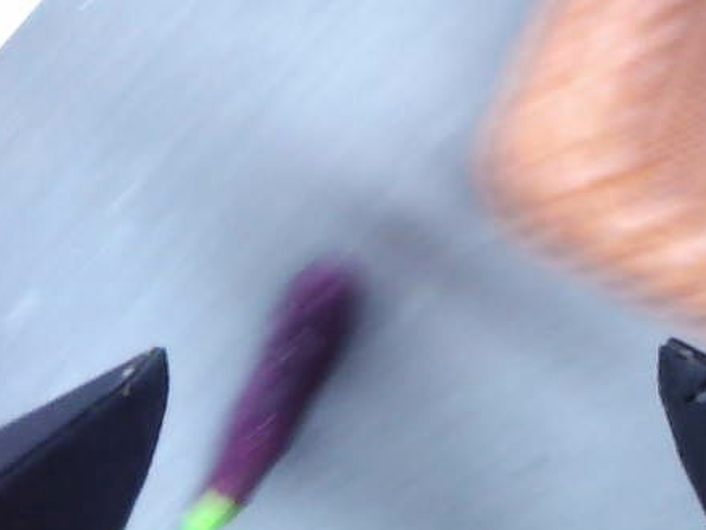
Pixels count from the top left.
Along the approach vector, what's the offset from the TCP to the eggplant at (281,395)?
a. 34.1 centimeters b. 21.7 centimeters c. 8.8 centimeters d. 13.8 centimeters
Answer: b.
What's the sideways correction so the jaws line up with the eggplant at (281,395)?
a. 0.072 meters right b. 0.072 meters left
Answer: b.
